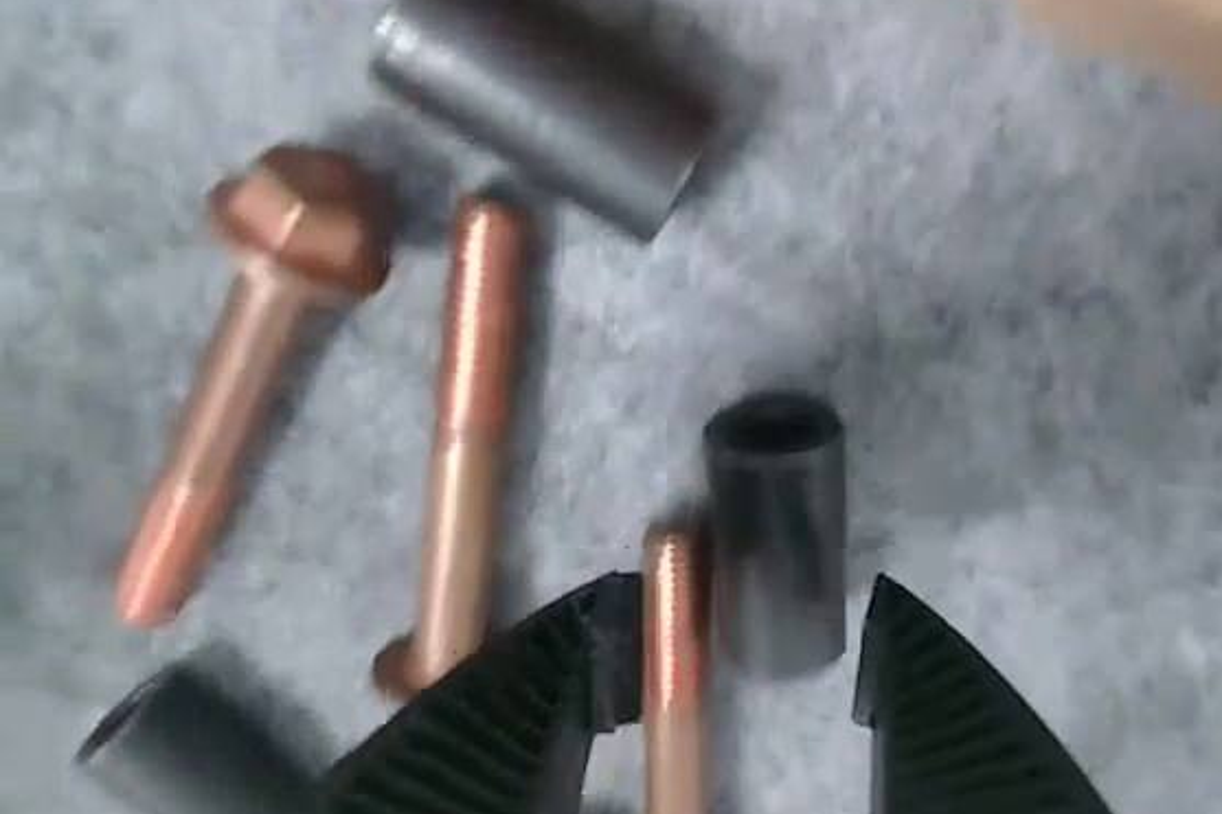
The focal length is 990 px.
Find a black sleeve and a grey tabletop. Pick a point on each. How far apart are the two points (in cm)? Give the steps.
Black sleeve: at (773, 534), depth: about 12.4 cm
Grey tabletop: at (1098, 356), depth: about 13.1 cm
Difference in the image plane: about 4.9 cm
Depth difference = 13.1 - 12.4 = 0.7 cm
Straight-line distance = sqrt(difference in the image plane^2 + depth difference^2) = sqrt(4.9^2 + 0.7^2) = 4.9 cm
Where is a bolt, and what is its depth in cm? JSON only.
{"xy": [674, 731], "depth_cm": 14.7}
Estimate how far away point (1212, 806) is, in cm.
16.4
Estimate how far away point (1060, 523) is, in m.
0.142
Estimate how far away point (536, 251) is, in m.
0.126
